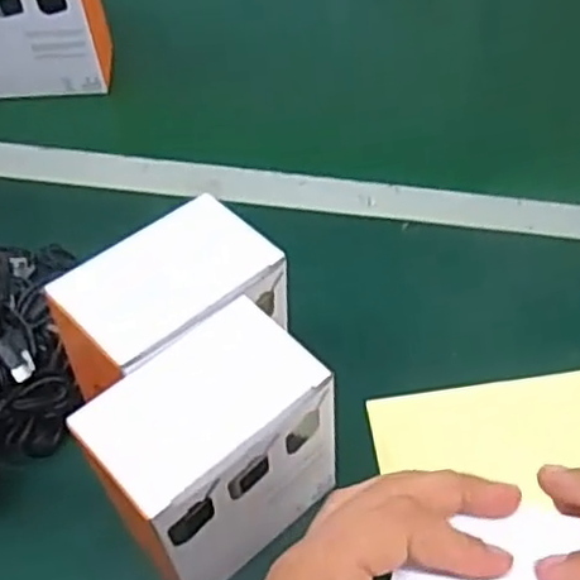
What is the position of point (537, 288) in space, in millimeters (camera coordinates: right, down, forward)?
(167, -1, 535)

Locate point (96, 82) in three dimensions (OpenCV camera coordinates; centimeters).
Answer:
(-15.1, -16.4, 66.3)

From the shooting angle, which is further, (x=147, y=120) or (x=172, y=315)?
(x=147, y=120)

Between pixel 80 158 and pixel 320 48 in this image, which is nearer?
pixel 80 158

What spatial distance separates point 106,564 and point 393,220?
28.4cm

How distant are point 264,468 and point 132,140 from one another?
0.622 meters

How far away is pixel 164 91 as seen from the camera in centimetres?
90.5

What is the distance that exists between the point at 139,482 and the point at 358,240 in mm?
272

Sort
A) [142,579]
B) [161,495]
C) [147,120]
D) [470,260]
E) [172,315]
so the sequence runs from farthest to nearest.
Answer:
[147,120], [470,260], [142,579], [172,315], [161,495]

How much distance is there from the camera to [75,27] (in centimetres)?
62.1

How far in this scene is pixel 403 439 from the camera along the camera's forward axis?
466mm

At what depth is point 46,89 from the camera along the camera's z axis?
655 mm

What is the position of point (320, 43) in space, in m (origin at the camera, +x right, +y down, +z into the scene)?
(0.036, -0.275, 0.913)

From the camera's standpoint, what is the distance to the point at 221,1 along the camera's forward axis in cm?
87.9

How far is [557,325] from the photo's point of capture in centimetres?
52.3

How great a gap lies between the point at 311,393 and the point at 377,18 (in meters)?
0.652

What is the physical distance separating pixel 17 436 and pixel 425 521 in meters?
0.268

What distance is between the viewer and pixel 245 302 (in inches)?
15.33

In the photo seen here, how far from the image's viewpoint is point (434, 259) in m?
0.553

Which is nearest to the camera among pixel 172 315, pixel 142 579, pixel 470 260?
pixel 172 315

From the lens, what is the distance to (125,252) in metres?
0.408

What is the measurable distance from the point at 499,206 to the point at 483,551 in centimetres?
33.8

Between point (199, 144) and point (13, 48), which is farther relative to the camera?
point (199, 144)
